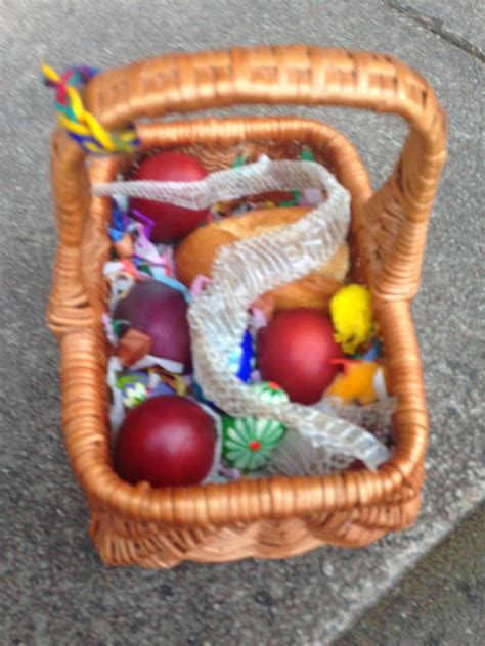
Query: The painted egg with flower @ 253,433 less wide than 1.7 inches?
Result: Yes
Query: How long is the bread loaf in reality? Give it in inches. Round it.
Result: 3
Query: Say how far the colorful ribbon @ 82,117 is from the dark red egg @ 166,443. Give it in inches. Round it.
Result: 7
